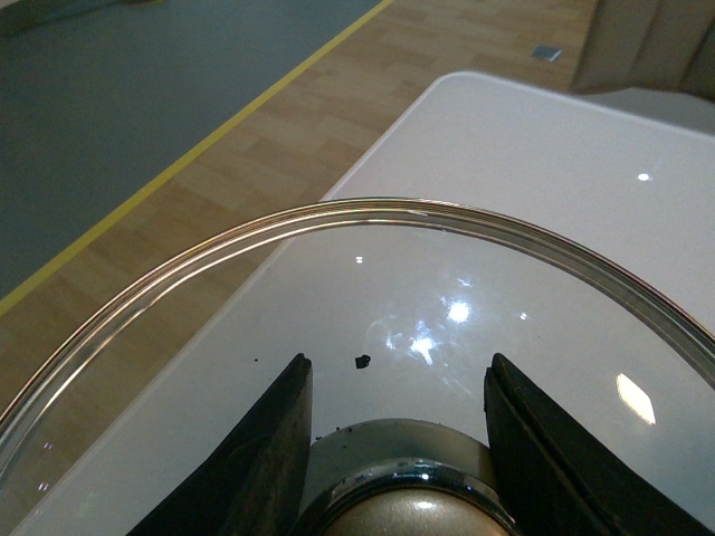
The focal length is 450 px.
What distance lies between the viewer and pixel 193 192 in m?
1.563

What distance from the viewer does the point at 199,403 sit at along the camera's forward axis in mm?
348

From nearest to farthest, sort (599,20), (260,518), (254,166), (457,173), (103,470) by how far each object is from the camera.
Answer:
(260,518), (103,470), (457,173), (599,20), (254,166)

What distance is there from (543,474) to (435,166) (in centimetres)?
45.6

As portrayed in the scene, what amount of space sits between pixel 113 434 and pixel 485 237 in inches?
12.48

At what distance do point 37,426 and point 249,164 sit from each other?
1.622m

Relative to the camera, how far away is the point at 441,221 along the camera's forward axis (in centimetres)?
17.4

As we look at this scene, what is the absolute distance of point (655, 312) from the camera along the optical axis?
0.480 feet

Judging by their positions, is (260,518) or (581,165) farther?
(581,165)

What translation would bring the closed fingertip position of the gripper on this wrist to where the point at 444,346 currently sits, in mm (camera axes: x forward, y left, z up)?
(264, -63, -38)

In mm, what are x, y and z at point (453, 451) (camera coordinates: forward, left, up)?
(85, -18, -34)

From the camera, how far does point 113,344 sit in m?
0.145

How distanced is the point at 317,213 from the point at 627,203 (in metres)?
0.412

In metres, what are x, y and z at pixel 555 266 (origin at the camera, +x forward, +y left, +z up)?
(0.164, -0.073, 0.003)

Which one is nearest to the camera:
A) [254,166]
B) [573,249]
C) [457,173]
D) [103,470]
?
[573,249]

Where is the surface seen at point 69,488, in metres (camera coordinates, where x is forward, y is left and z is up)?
(0.315, 0.205, -0.153)

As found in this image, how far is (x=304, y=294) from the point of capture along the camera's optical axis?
40.3cm

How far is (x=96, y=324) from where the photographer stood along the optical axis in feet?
0.470

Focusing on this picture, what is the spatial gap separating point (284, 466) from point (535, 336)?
0.333 meters

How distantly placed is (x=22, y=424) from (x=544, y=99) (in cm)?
61.7

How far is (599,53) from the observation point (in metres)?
1.017

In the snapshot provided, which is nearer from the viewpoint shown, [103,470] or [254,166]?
[103,470]

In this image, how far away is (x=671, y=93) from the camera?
1.065 metres

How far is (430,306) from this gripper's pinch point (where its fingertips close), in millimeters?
292

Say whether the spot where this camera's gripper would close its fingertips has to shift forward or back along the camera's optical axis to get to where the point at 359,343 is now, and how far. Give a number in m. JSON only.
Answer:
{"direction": "forward", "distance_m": 0.269}

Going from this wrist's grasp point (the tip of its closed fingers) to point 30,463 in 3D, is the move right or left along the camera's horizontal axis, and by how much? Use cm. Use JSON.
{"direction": "left", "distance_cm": 10.6}

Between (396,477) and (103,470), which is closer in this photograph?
(396,477)
